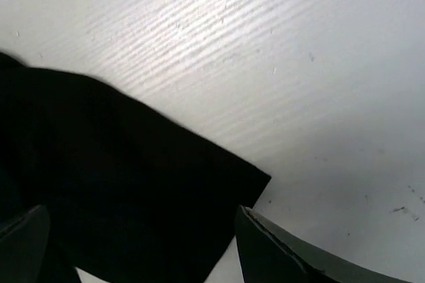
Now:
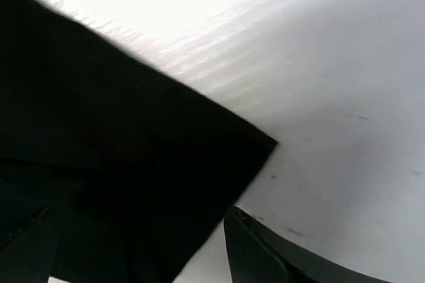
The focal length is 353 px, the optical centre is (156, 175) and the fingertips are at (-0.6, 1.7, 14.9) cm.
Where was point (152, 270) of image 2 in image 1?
[185, 274]
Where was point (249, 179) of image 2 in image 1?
[253, 201]
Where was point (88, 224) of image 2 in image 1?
[139, 240]
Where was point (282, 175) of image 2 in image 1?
[276, 201]
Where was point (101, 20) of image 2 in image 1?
[158, 102]
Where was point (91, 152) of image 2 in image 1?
[145, 186]
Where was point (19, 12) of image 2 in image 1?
[105, 96]
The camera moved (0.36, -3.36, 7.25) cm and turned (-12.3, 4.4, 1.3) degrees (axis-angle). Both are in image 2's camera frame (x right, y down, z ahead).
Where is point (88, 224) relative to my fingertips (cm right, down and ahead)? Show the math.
Same point in image 1: (139, 240)
Lens distortion: small
Corrected for the turn = (139, 240) rotated by (12.3, -4.4, -1.3) degrees = (113, 164)
Shift in y = 164 − 224 = -60 px
Pixels from centre = 164 − 175 = -11 px
Depth = (focal length × move down − pixels from centre × move ahead) ÷ shift = (353 × (-3.36) − (-11) × 7.25) ÷ (-60) = (-1186.08 − (-79.75)) ÷ (-60) = -1106.33 ÷ (-60) = 18.4 cm
Right of the camera = (x − centre x) × depth ÷ focal length = (88 − 156) × 18.4 ÷ 353 = -3.5 cm
Down from the camera = (y − centre y) × depth ÷ focal length = (224 − 175) × 18.4 ÷ 353 = 2.6 cm
Offset = (right, down, depth) − fingertips = (-3.5, 2.6, 18.4) − (-0.6, 1.7, 14.9) = (-2.9, 0.9, 3.5) cm
Between the fingers? no
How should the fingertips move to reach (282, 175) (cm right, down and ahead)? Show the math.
Same point in image 1: (276, 201)
Lens distortion: small
Corrected for the turn = (276, 201) rotated by (12.3, -4.4, -1.3) degrees = (247, 123)
Shift in y = 123 − 175 = -52 px
Pixels from centre = 123 − 175 = -52 px
Depth = (focal length × move down − pixels from centre × move ahead) ÷ shift = (353 × (-3.36) − (-52) × 7.25) ÷ (-52) = (-1186.08 − (-377)) ÷ (-52) = -809.08 ÷ (-52) = 15.6 cm
Right of the camera = (x − centre x) × depth ÷ focal length = (282 − 156) × 15.6 ÷ 353 = 5.6 cm
Down from the camera = (y − centre y) × depth ÷ focal length = (175 − 175) × 15.6 ÷ 353 = 0.0 cm
Offset = (right, down, depth) − fingertips = (5.6, 0.0, 15.6) − (-0.6, 1.7, 14.9) = (6.2, -1.7, 0.7) cm
Between the fingers? no
